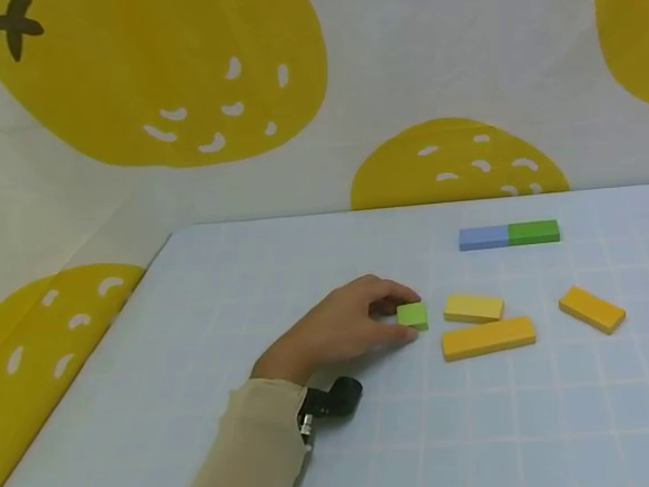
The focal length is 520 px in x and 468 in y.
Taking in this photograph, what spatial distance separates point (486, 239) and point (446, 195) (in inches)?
4.33

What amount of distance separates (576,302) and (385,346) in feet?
0.655

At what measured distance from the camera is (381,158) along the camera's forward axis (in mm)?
674

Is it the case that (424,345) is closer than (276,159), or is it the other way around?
(424,345)

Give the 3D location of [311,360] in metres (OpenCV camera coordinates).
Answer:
(-0.009, 0.110, 0.468)

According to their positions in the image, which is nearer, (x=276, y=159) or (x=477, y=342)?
(x=477, y=342)

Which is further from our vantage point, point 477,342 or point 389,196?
point 389,196

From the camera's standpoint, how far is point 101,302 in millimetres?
678

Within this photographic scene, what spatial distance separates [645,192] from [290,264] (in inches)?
18.55

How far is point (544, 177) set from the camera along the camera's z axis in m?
0.643

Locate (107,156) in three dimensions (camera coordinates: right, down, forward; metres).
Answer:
(-0.257, -0.121, 0.735)

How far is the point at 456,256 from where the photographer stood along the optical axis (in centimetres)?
60.7

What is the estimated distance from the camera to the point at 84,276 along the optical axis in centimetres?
65.9

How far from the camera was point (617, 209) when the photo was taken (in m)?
0.594

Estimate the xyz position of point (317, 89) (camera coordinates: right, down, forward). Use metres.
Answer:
(-0.009, -0.199, 0.624)

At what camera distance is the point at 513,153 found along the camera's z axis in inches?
24.78

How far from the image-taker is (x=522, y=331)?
1.597 feet

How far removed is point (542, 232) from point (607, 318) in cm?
14.8

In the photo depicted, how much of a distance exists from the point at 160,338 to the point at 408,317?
27.7 cm

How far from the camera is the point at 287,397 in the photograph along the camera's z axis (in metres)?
0.441

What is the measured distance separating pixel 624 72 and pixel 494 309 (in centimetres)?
33.1
